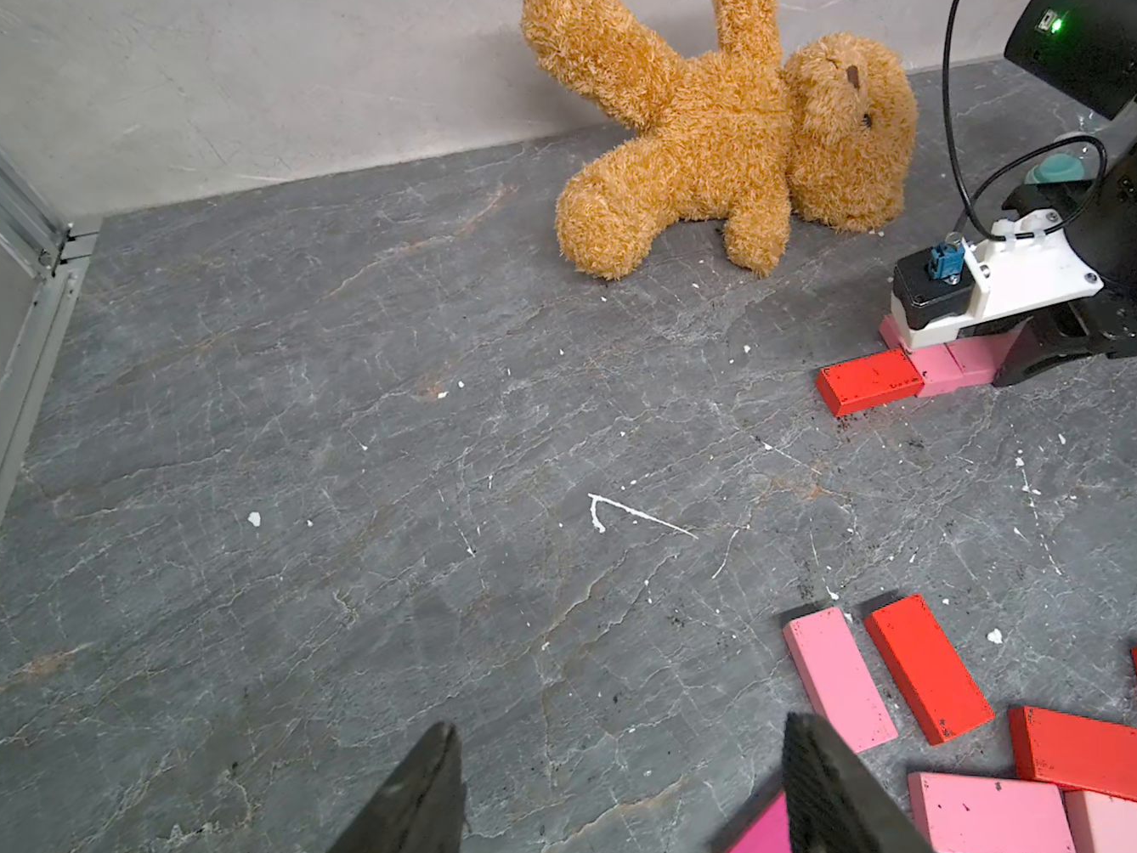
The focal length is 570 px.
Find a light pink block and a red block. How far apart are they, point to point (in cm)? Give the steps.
Light pink block: at (980, 816), depth ≈ 23.8 cm
Red block: at (1082, 753), depth ≈ 25.0 cm
Offset across the image ≈ 5.5 cm
Depth offset = 25.0 - 23.8 = 1.2 cm
Distance = √(offset across the image² + depth offset²) = √(5.5² + 1.2²) = 5.6 cm
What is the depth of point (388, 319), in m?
0.421
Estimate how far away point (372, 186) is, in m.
0.510
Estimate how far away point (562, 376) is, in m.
0.387
